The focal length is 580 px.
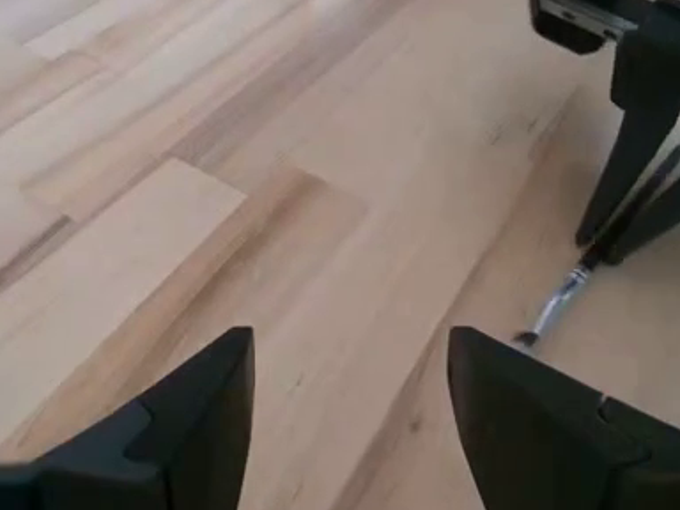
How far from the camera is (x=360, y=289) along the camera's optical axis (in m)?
0.219

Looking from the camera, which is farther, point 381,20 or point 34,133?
point 381,20

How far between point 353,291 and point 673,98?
0.470ft

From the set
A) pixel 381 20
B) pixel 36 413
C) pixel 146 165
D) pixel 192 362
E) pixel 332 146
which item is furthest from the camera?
pixel 381 20

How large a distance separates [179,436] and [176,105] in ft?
0.776

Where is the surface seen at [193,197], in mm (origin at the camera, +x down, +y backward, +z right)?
(-24, -238, -62)

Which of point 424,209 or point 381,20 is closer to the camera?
point 424,209

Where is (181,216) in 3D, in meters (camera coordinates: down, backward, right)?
(-0.016, -0.231, -0.065)

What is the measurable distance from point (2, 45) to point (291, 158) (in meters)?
0.171

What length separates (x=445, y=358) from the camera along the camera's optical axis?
0.673 ft

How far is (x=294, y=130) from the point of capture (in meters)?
0.271

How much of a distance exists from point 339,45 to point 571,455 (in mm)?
288

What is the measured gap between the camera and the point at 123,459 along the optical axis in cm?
5.9

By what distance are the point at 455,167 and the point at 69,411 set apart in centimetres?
18.9

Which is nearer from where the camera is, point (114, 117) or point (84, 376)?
point (84, 376)

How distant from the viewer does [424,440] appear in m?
0.186

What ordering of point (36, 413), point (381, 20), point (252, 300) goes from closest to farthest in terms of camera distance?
1. point (36, 413)
2. point (252, 300)
3. point (381, 20)

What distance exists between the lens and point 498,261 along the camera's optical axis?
235 millimetres

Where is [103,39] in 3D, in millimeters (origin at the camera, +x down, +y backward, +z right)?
(-116, -300, -127)

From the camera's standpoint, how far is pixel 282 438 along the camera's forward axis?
18.0 cm

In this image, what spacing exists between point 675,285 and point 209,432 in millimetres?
224

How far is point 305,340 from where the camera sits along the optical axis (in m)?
0.203

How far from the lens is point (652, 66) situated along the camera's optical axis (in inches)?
8.87
